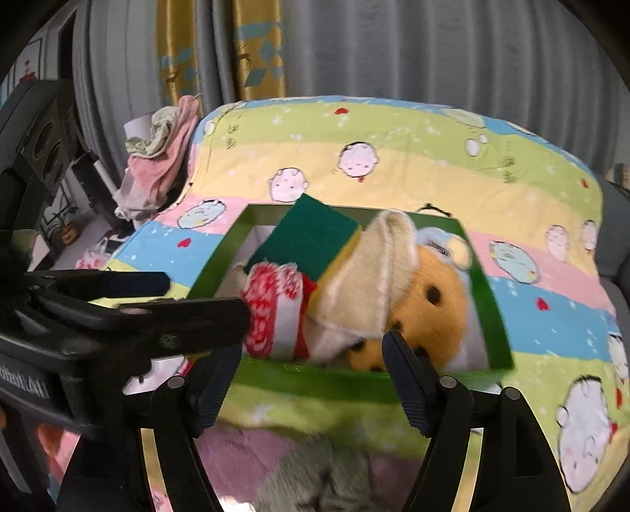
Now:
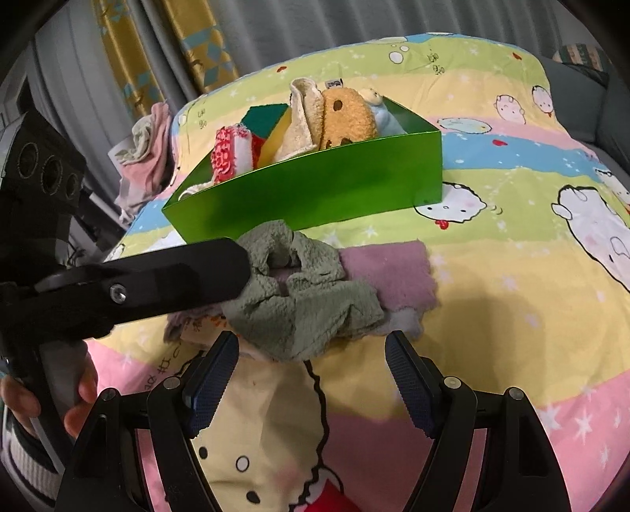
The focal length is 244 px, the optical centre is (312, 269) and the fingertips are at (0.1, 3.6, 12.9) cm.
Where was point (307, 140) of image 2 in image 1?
[379, 325]
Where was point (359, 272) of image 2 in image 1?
[380, 479]
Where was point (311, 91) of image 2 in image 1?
[405, 246]
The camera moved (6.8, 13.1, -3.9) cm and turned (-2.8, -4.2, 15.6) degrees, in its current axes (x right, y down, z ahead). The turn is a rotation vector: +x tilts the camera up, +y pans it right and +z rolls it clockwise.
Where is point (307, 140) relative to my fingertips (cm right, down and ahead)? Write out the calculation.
Match in image 1: (379, 325)
Lens distortion: too large to triangulate
Depth by eye ≈ 19.6 cm
Right of the camera ≈ -0.4 cm
Down from the camera ≈ -11.5 cm
Offset = (right, down, depth) - fingertips = (-0.4, -11.5, 19.6) - (0.1, 3.6, 12.9) = (-0.5, -15.1, 6.7) cm
Is that point where the fingertips would close? no
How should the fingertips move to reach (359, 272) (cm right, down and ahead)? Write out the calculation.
Match in image 1: (380, 479)
Lens distortion: too large to triangulate
Depth by eye ≈ 16.0 cm
Right of the camera = (x - centre x) × depth / focal length = (359 - 312) × 16.0 / 244 = 3.1 cm
Down from the camera = (y - centre y) × depth / focal length = (272 - 269) × 16.0 / 244 = 0.2 cm
Offset = (right, down, depth) - fingertips = (3.1, 0.2, 16.0) - (0.1, 3.6, 12.9) = (3.0, -3.4, 3.1) cm
Is that point where the fingertips would close? no
